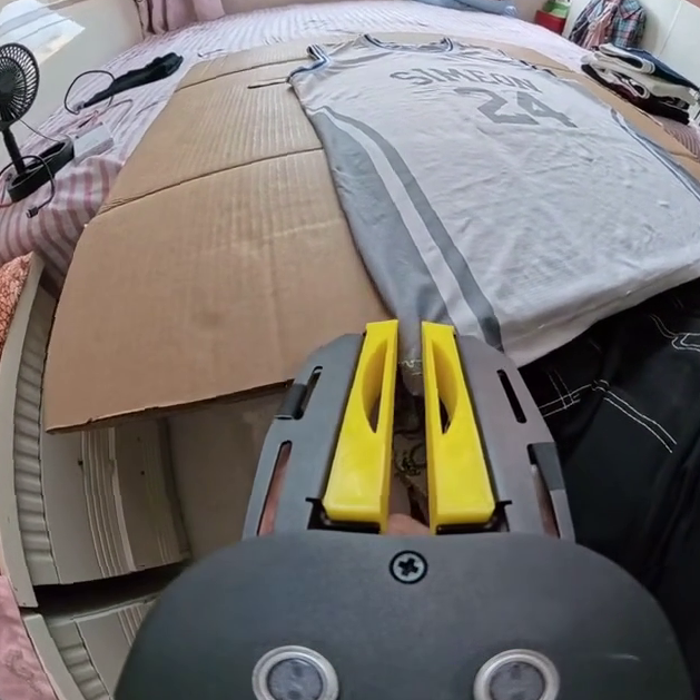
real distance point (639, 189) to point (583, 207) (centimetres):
18
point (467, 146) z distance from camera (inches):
14
